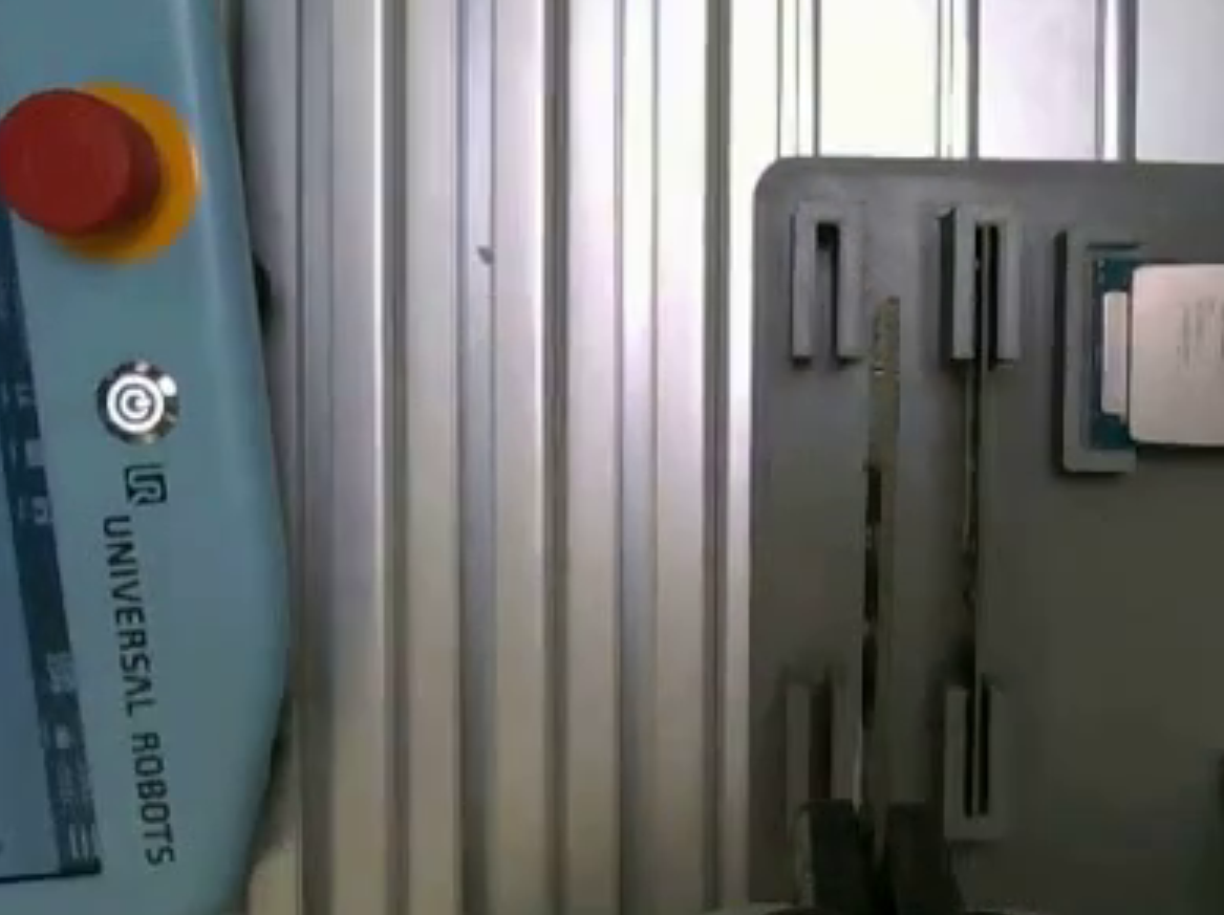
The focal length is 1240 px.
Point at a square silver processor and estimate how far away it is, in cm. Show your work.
Location: (1209, 322)
Edge pixels: (1209, 265), (1209, 444)
Span in pixels = 444 - 265 = 179 px
Actual span ≈ 4.2 cm
Distance = focal length * actual span / span in pixels = 1240 * 4.2 / 179 = 29.1 cm
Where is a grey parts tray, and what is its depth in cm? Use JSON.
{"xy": [1184, 605], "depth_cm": 30.3}
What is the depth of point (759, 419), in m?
0.301
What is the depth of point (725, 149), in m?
0.308
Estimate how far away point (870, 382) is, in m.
0.300
